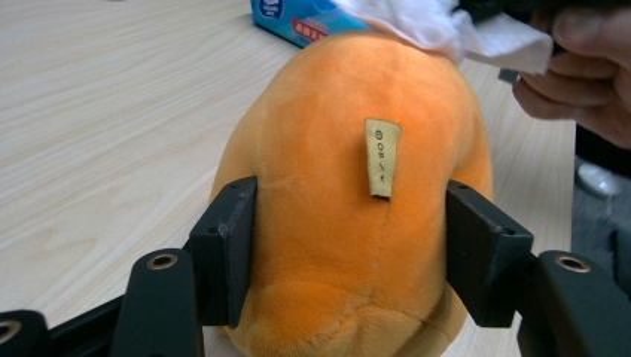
<question>Is the gap between the camera and the tissue near (460, 29) smaller than 7.2 cm? (Y/N)</question>
<answer>N</answer>
<question>Is the gap between the camera and the plush toy near (350, 185) smaller than 4 cm? (Y/N)</question>
<answer>N</answer>
<question>Is the gap between the camera and point (302, 283) smaller than 3.6 cm? (Y/N)</question>
<answer>N</answer>
<question>Is the gap between the camera and the small tan tag near (383, 158) smaller than 12 cm? (Y/N)</question>
<answer>Y</answer>
<question>Is the gap between the camera and point (526, 225) smaller than 10 cm? (Y/N)</question>
<answer>N</answer>
<question>Is the gap between the camera and point (485, 217) smaller than 4 cm? (Y/N)</question>
<answer>N</answer>
